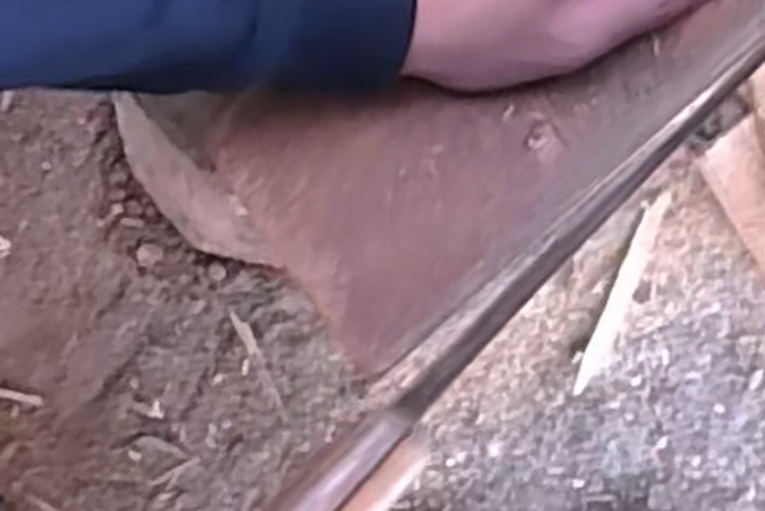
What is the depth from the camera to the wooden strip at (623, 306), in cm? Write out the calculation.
Opposite edges: (669, 190), (580, 395)
Actual size parallel to the image plane: about 10.7 cm
Size in the image = sqrt((669 - 580)^2 + (395 - 190)^2) = 223 px
Focal length: about 1100 px
Depth = focal length * actual size / size in the image = 1100 * 10.7 / 223 = 52.8 cm
